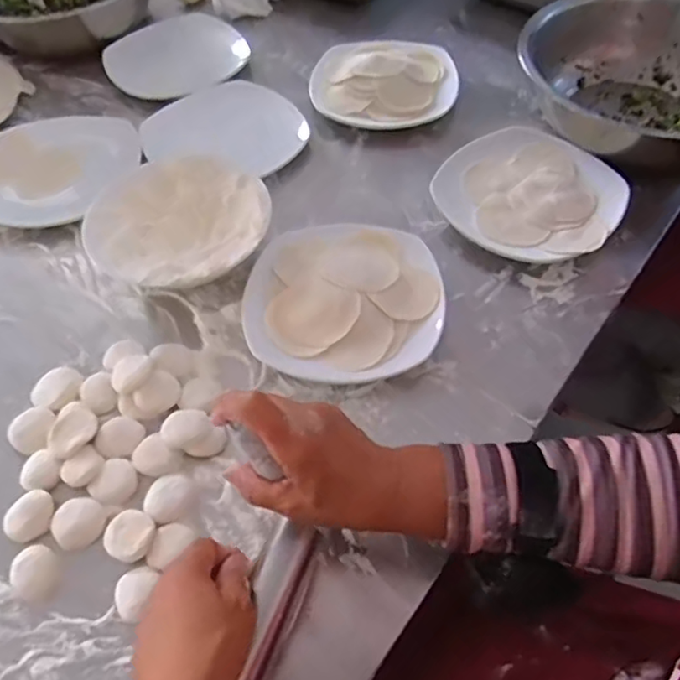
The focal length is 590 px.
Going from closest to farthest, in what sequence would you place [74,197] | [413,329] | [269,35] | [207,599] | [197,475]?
[207,599], [197,475], [413,329], [74,197], [269,35]

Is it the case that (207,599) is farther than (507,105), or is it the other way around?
(507,105)

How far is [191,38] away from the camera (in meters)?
0.807

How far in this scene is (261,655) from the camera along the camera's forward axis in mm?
369

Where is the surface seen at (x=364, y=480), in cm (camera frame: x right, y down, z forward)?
(1.5, 8.8, 36.9)

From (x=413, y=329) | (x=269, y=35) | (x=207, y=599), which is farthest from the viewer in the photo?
(x=269, y=35)

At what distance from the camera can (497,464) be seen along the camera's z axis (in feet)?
1.248

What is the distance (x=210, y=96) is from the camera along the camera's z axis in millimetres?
767

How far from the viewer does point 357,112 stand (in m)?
0.719

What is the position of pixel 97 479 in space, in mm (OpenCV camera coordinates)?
(-190, 109, 466)

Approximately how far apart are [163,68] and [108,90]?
78 mm

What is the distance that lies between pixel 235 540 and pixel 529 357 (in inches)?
11.48

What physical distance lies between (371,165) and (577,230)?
0.237 metres

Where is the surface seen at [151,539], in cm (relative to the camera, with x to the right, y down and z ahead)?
(-13.8, 14.5, 43.4)

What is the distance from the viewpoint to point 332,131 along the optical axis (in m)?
0.723

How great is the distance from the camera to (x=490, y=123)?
0.771 m

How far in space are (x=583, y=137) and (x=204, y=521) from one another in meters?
0.549

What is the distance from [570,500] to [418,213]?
366 millimetres

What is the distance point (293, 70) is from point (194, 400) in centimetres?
51.7

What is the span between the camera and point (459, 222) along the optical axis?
603 millimetres

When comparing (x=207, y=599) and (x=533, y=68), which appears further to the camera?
(x=533, y=68)

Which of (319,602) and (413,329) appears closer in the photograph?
(319,602)

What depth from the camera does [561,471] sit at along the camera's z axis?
0.365 metres
